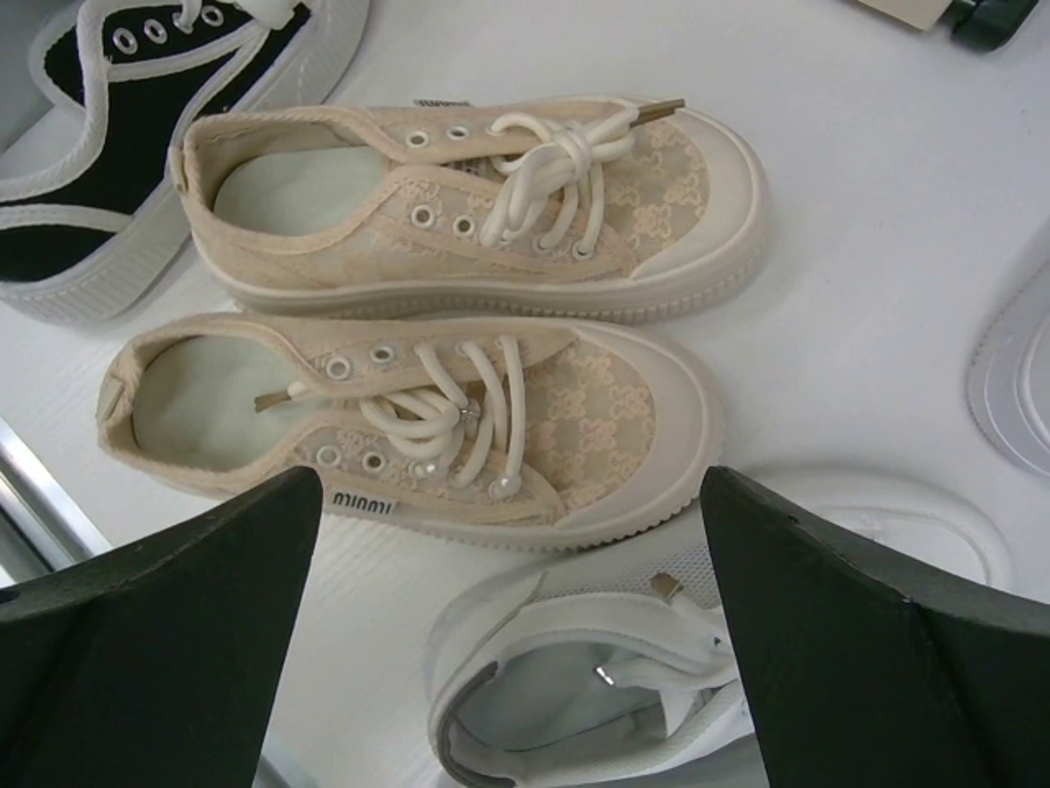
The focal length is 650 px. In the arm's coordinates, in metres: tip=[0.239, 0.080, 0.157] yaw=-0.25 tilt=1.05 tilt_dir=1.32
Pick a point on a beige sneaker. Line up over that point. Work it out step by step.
Beige sneaker: pixel (545, 206)
Going straight down, the gripper lands at: (511, 497)
Error right in the picture ≈ 0.011 m
Error up in the picture ≈ 0.101 m
Picture right, in the arm's axes = (cos(yaw), sin(yaw)) = (cos(-0.25), sin(-0.25)) = (0.969, -0.247)
Picture up, in the arm's axes = (-sin(yaw), cos(yaw)) = (0.247, 0.969)
Move = error right × picture right + error up × picture up = 0.011 × (0.969, -0.247) + 0.101 × (0.247, 0.969) = (0.036, 0.095) m
New position = tip + move = (0.239, 0.080) + (0.036, 0.095) = (0.275, 0.175) m
Distance to move = √(0.036² + 0.095²) = 0.102 m
Lined up already (within 0.02 m)? 0.102 ≥ 0.02, so no
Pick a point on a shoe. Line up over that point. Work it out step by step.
Shoe: pixel (125, 69)
Going straight down, the gripper lands at: (511, 497)
Error right in the picture ≈ -0.152 m
Error up in the picture ≈ 0.161 m
Picture right, in the arm's axes = (cos(yaw), sin(yaw)) = (cos(-0.25), sin(-0.25)) = (0.969, -0.247)
Picture up, in the arm's axes = (-sin(yaw), cos(yaw)) = (0.247, 0.969)
Move = error right × picture right + error up × picture up = -0.152 × (0.969, -0.247) + 0.161 × (0.247, 0.969) = (-0.108, 0.194) m
New position = tip + move = (0.239, 0.080) + (-0.108, 0.194) = (0.131, 0.274) m
Distance to move = √((-0.108)² + 0.194²) = 0.222 m
Lined up already (within 0.02 m)? 0.222 ≥ 0.02, so no
